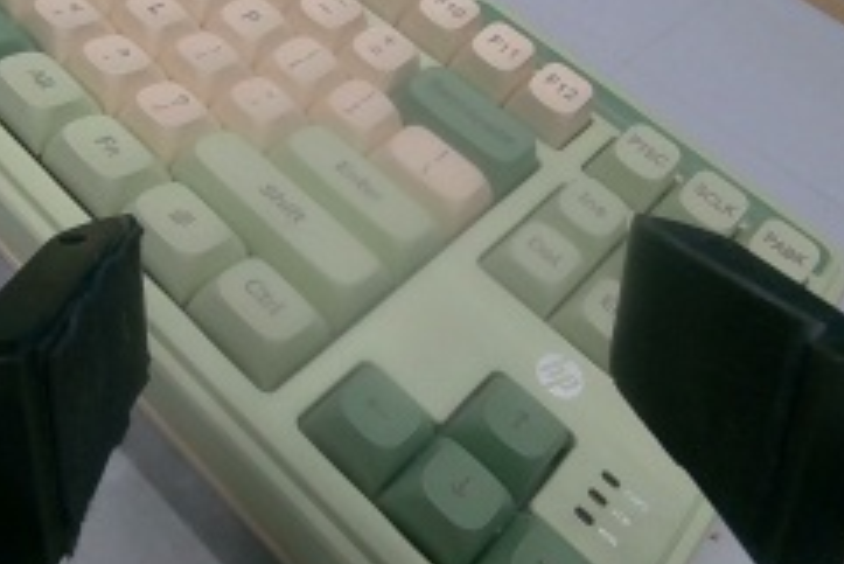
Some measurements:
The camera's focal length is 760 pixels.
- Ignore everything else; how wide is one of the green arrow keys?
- About 1.8 centimeters, judging by the image.
